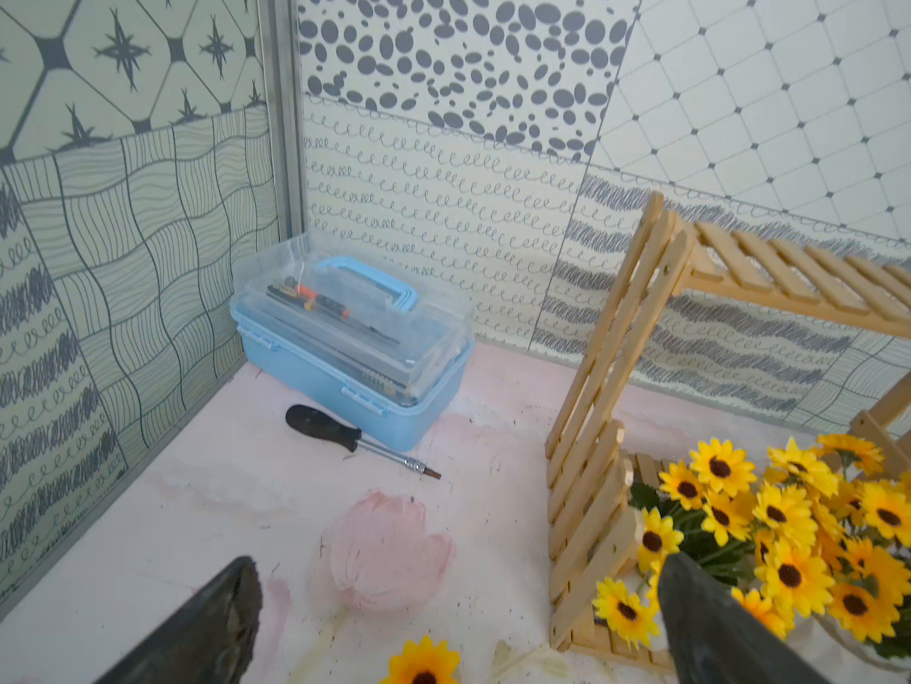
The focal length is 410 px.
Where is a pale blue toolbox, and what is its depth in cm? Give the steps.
Location: (359, 331)
Opposite edges: (315, 401), (373, 262)
Size in pixels = sqrt((373 - 315)^2 + (401 - 262)^2) = 151 px
True size ≈ 16.6 cm
Distance = focal length * true size / size in pixels = 410 * 16.6 / 151 = 45.1 cm
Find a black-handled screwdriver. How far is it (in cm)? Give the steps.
Location: (305, 420)
Opposite edges: (286, 412), (426, 465)
Size in pixels = sqrt((426 - 286)^2 + (465 - 412)^2) = 150 px
True size ≈ 16.1 cm
Distance = focal length * true size / size in pixels = 410 * 16.1 / 150 = 44.0 cm
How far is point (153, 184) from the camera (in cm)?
38.4
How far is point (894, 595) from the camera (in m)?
0.232
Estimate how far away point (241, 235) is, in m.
0.531
